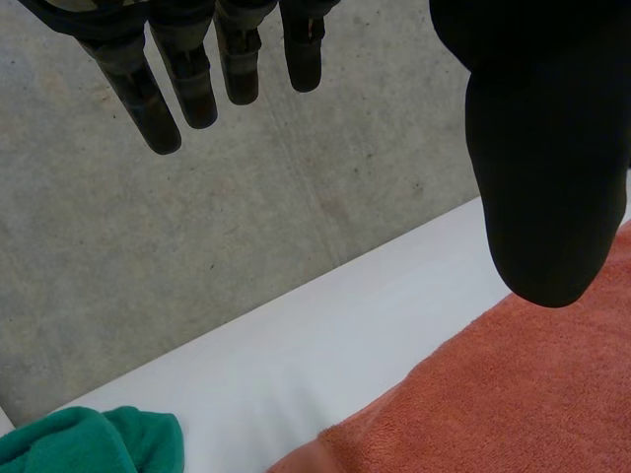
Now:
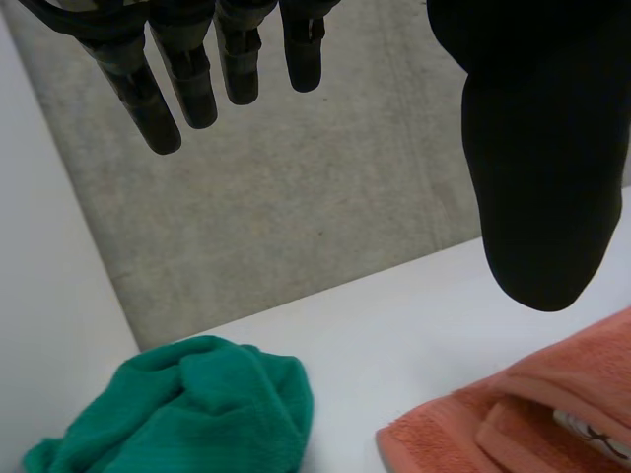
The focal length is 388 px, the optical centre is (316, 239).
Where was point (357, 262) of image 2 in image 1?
[255, 290]
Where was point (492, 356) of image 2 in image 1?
[361, 386]
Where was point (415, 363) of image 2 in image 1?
[291, 403]
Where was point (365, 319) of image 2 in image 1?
[254, 356]
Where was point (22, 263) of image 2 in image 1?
out of view
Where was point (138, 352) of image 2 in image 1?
[13, 429]
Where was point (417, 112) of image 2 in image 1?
[296, 133]
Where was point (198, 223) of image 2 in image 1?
[72, 273]
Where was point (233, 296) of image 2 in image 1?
[123, 346]
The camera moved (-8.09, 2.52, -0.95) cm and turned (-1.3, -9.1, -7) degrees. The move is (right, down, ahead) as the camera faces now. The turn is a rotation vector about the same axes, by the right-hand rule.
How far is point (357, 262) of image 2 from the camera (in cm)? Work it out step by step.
Match in image 1: (255, 290)
Lens distortion: small
With the camera's turn undone = (255, 290) rotated by (1.3, 9.1, 7) degrees = (312, 277)
Parallax in x = 312 - 357 = -45 px
Pixels from centre = 312 - 316 = -4 px
Depth = (focal length · move right - pixels from centre · move ahead) / parallax = (388 · (-8.09) - (-4) · (-0.95)) / (-45) = (-3138.92 - 3.8) / (-45) = -3142.72 / (-45) = 69.8 cm
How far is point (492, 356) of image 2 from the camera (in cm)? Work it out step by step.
Match in image 1: (361, 386)
Lens distortion: small
With the camera's turn undone = (361, 386) rotated by (1.3, 9.1, 7) degrees = (406, 388)
Parallax in x = 406 - 492 = -86 px
Pixels from centre = 406 - 316 = 90 px
Depth = (focal length · move right - pixels from centre · move ahead) / parallax = (388 · (-8.09) - 90 · (-0.95)) / (-86) = (-3138.92 - (-85.5)) / (-86) = -3053.42 / (-86) = 35.5 cm
